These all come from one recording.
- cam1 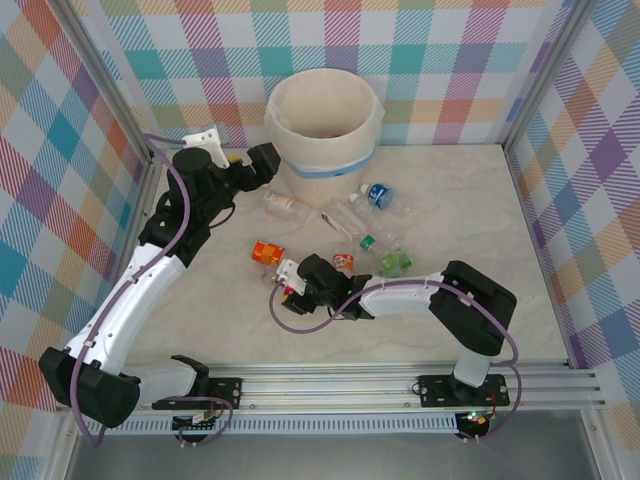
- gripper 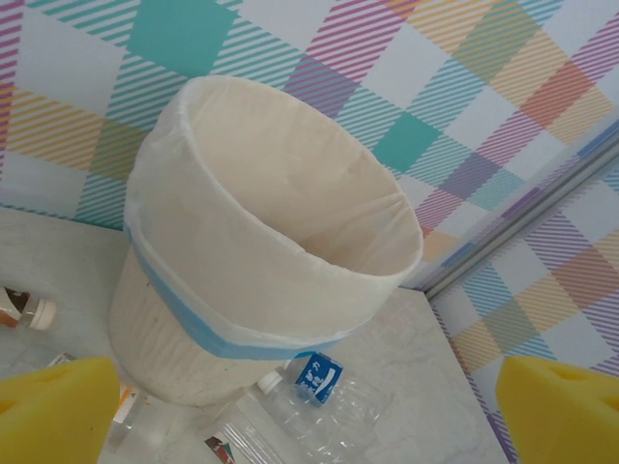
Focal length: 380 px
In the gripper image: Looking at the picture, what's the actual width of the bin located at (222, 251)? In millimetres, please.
223 millimetres
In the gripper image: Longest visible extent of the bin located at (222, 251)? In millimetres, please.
351 millimetres
